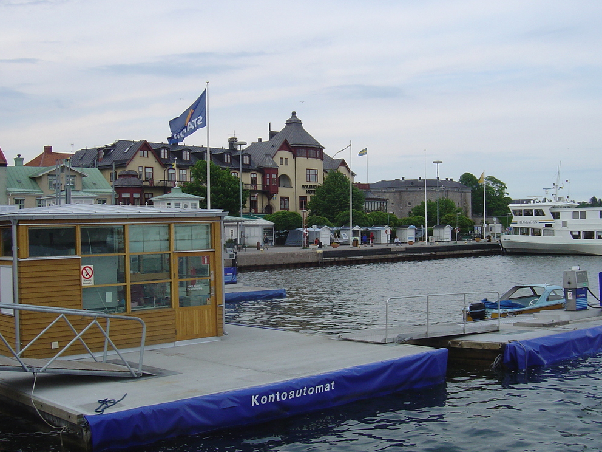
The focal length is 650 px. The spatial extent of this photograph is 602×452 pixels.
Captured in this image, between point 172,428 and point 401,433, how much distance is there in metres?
4.37

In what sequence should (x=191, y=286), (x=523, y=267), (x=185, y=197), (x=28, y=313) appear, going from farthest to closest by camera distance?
(x=523, y=267), (x=185, y=197), (x=191, y=286), (x=28, y=313)

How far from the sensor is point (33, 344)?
1389 cm

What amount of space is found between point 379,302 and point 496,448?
75.1 ft

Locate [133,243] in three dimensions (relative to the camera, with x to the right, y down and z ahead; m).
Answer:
(-4.00, 0.43, 15.58)

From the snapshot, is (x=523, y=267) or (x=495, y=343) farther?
(x=523, y=267)

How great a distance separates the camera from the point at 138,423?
426 inches

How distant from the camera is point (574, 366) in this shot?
17.9 m

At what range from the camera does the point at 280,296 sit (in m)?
35.7

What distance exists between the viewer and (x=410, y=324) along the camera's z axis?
66.6ft

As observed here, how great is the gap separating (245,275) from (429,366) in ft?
130

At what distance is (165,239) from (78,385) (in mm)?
4591

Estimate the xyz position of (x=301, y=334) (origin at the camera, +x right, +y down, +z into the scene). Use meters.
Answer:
(0.01, 3.10, 18.60)

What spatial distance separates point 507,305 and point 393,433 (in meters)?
13.9

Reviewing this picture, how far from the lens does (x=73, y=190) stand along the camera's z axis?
73.5m

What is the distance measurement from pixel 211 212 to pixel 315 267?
158 ft

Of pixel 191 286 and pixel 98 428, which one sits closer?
pixel 98 428

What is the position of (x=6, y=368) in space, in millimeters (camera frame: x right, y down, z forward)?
(-5258, 2547, 11636)

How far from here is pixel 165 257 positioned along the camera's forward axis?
16088mm

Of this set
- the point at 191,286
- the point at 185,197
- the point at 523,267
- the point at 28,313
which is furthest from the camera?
the point at 523,267

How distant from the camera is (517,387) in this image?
16.0 meters

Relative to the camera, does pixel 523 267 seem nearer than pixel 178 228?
No

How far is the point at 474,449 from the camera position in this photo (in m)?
11.7
